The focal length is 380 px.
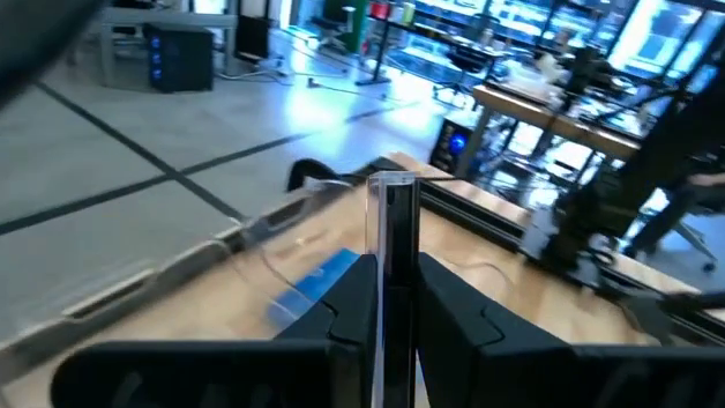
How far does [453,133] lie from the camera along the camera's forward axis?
2.886 meters

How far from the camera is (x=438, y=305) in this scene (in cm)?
7.7

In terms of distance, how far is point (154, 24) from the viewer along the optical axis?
122.12 inches

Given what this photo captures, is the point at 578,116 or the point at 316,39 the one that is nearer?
the point at 578,116

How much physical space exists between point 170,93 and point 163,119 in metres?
0.610

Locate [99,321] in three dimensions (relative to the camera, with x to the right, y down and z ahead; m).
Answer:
(-0.258, 0.116, 0.362)

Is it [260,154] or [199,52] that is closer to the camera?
[260,154]

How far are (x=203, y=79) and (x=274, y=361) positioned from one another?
3.901 m

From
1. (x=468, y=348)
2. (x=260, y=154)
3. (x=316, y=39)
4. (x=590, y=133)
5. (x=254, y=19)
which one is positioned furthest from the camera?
(x=316, y=39)

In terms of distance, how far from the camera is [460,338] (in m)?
0.064

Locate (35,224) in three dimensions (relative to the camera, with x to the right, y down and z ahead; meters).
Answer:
(-1.517, 0.096, 1.714)

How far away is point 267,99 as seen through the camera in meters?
3.769

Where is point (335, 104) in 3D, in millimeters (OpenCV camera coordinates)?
(-294, -1078, 4073)

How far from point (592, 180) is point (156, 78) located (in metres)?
3.553

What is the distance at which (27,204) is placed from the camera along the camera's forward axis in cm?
181.6

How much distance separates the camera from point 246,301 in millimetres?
436

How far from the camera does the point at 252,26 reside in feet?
13.428

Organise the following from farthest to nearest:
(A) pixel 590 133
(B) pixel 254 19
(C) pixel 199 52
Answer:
1. (B) pixel 254 19
2. (C) pixel 199 52
3. (A) pixel 590 133

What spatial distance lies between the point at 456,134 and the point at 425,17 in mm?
2176

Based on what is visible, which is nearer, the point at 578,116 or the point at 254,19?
the point at 578,116

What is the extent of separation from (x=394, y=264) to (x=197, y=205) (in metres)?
2.223

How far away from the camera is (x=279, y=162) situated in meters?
2.694

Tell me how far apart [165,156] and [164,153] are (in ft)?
0.137
